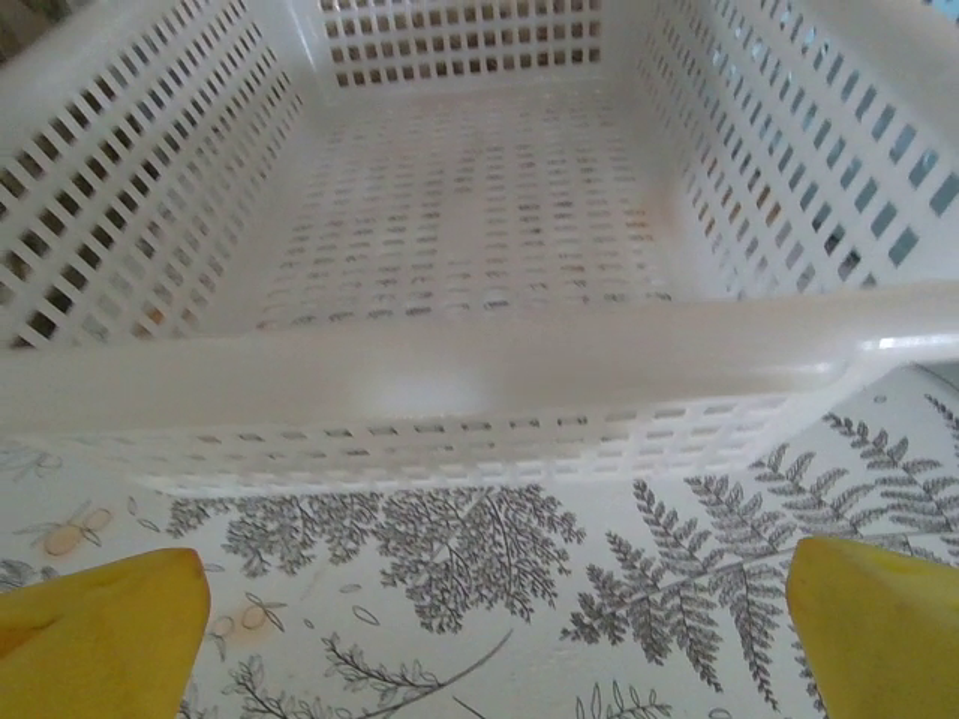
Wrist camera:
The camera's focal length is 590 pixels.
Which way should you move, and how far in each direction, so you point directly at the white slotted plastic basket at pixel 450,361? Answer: Needs 1cm left and 3cm up to point at the white slotted plastic basket at pixel 450,361.
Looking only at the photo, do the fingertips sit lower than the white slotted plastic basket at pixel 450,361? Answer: Yes.
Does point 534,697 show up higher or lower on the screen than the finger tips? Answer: In the shot, point 534,697 appears lower than the finger tips.
